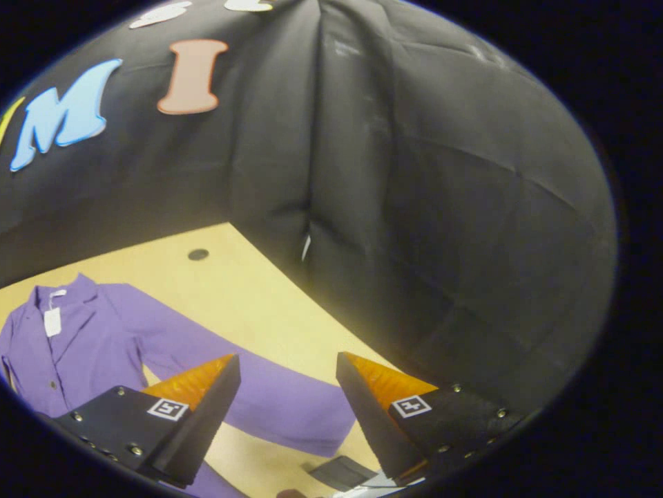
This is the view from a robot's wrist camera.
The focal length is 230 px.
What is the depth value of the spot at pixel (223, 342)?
27.0 cm
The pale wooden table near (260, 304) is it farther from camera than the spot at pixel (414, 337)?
no
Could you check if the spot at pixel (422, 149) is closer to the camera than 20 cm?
no
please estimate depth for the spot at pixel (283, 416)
18.7 cm
